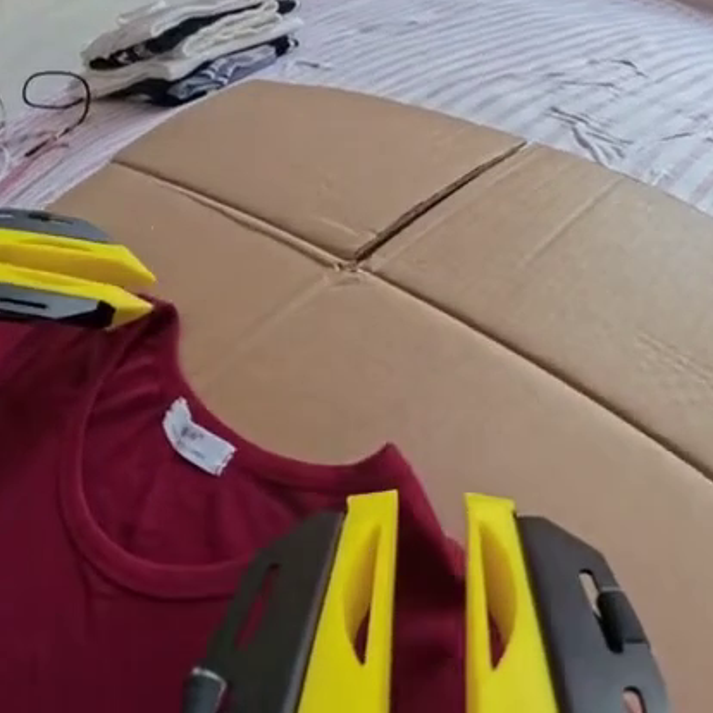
* **farther item, point 143,119 vs point 83,576:** Point 143,119.
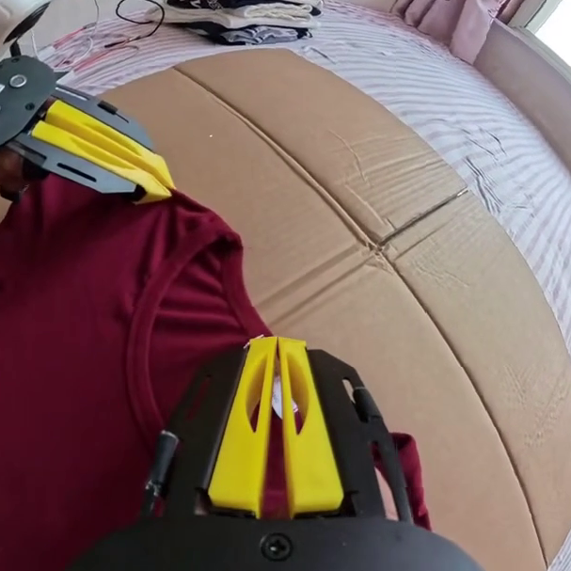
* **farther item, point 442,358 vs point 149,289:** Point 442,358.
